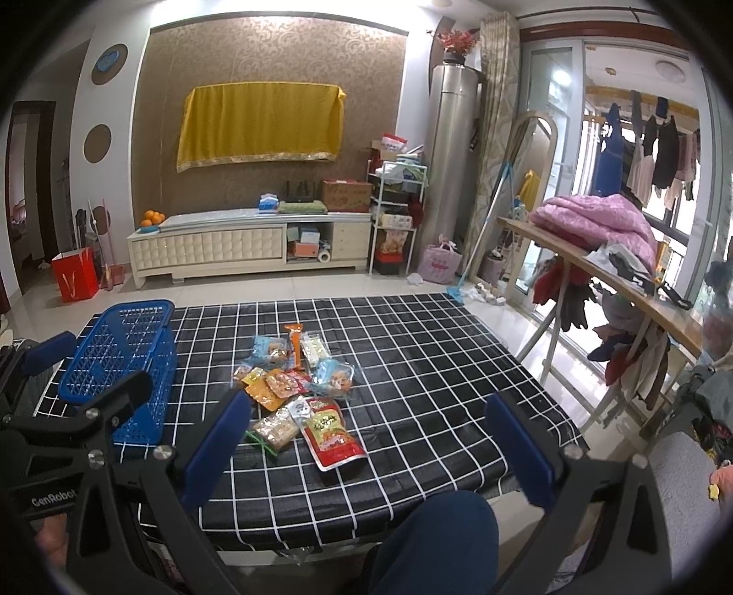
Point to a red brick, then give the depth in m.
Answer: Not found
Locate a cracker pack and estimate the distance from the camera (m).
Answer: [275, 428], 0.390 meters
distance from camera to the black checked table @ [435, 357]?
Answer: 0.611 meters
